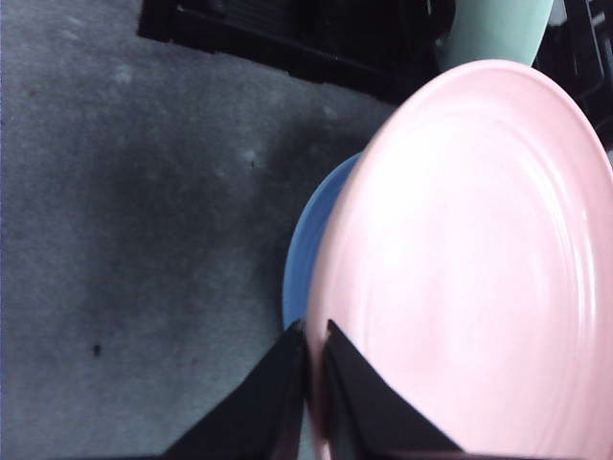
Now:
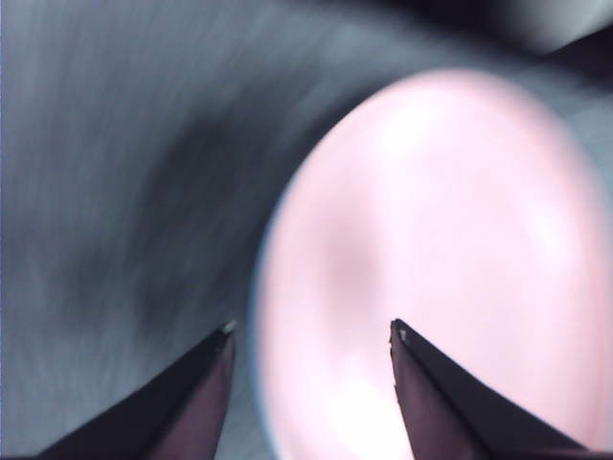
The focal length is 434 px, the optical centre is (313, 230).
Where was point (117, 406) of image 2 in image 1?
on the gripper
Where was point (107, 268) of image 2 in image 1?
[175, 273]
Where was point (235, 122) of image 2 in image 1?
[258, 169]
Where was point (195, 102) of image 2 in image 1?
[231, 156]
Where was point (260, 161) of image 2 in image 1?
[276, 197]
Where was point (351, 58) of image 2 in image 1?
[338, 123]
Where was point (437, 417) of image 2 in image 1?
on the gripper
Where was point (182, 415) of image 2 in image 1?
on the gripper
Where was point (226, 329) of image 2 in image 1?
on the gripper
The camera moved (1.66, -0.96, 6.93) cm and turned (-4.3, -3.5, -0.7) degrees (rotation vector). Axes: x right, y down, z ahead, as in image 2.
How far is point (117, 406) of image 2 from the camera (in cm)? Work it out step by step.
Same point in image 1: it moves with the camera, so can't triangulate
Depth by eye ≈ 8.1 cm
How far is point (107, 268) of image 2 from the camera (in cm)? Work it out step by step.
Same point in image 1: (175, 273)
Lens distortion: small
Corrected for the turn = (175, 273) rotated by (4.3, 3.5, 0.7) degrees = (204, 238)
Shift in x = 204 - 107 = 97 px
Pixels from centre = 204 - 313 = -109 px
Depth = (focal length * move right - pixels from centre * move ahead) / shift = (434 * 1.66 - (-109) * 6.93) / 97 = (720.44 - (-755.37)) / 97 = 1475.81 / 97 = 15.2 cm
